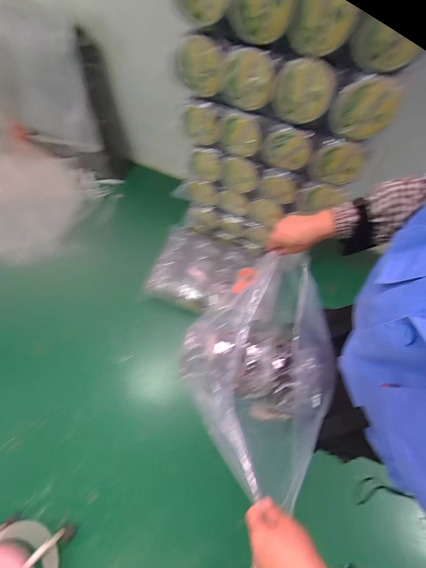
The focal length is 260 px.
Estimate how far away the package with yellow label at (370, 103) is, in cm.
70.2
